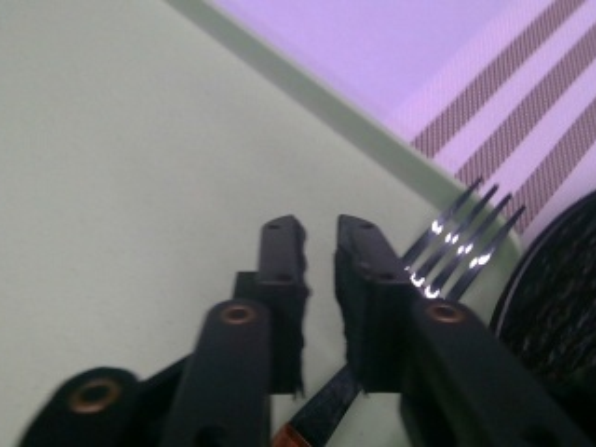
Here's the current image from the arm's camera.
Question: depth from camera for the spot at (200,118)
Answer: Its depth is about 18.3 centimeters.

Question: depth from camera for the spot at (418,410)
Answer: Its depth is about 6.8 centimeters.

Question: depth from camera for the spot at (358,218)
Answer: Its depth is about 10.6 centimeters.

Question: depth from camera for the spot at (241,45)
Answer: Its depth is about 19.3 centimeters.

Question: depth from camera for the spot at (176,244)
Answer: Its depth is about 15.7 centimeters.

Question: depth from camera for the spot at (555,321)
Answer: Its depth is about 13.2 centimeters.

